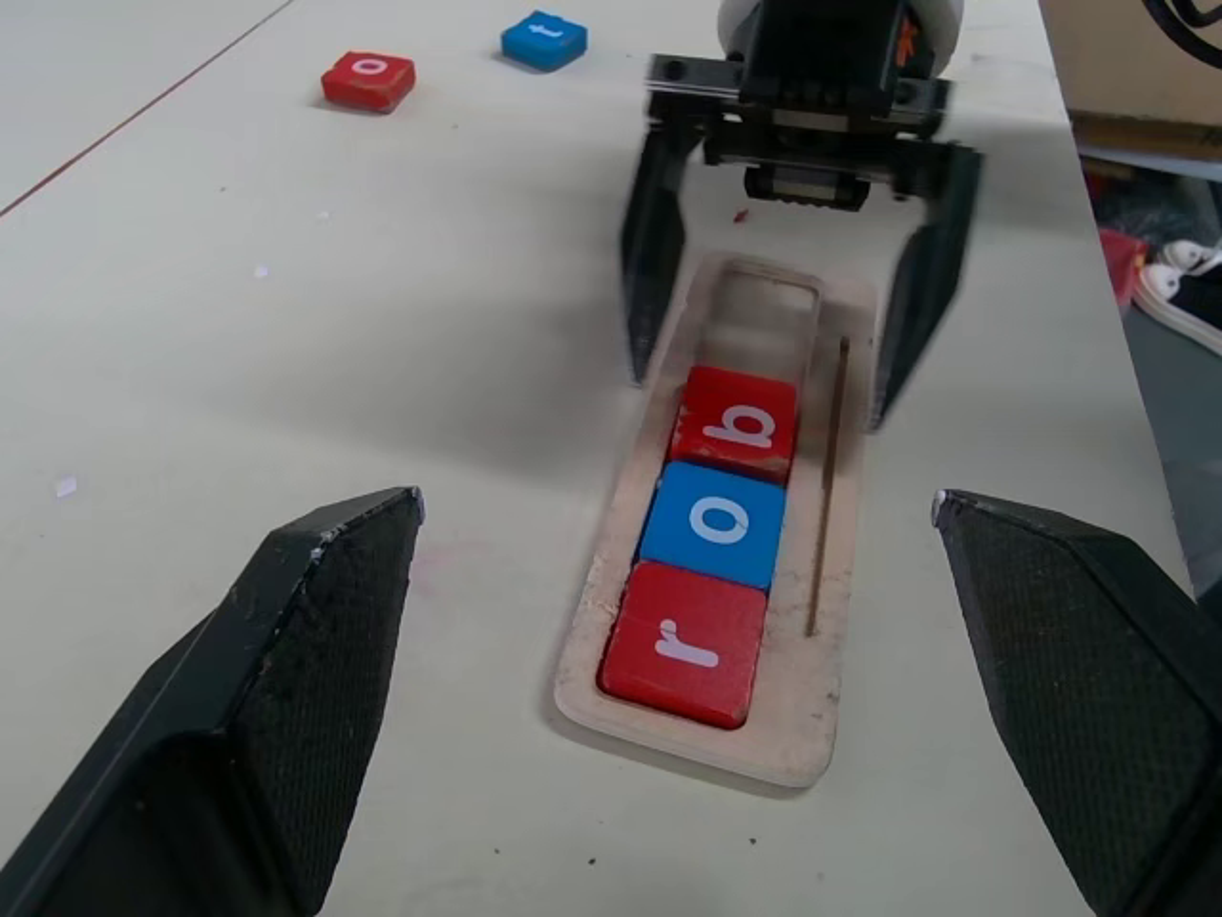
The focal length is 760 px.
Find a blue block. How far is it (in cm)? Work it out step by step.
Pixel: (715, 520)
Edge pixels: (654, 508), (778, 540)
Size in pixels = sqrt((778 - 654)^2 + (540 - 508)^2) = 128 px
Actual size: about 3.0 cm
Distance from the camera = focal length * actual size / size in pixels = 760 * 3.0 / 128 = 17.8 cm
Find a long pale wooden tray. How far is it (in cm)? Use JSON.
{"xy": [739, 319], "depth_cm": 24.0}
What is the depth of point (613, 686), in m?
0.156
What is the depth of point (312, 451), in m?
0.206
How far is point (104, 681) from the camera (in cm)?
16.3
